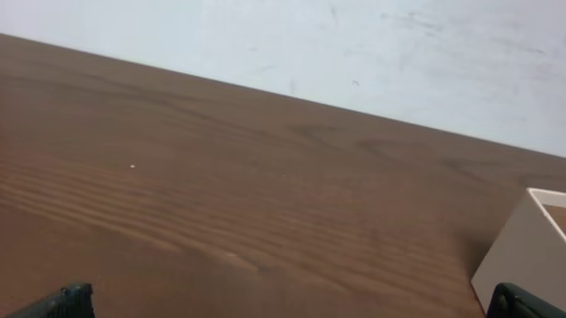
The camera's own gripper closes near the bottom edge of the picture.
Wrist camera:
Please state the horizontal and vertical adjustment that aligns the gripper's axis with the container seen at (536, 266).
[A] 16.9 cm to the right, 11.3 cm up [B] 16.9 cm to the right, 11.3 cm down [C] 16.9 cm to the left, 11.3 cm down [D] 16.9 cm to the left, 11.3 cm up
[B]
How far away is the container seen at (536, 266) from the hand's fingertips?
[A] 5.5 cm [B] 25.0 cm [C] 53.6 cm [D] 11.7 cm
[B]
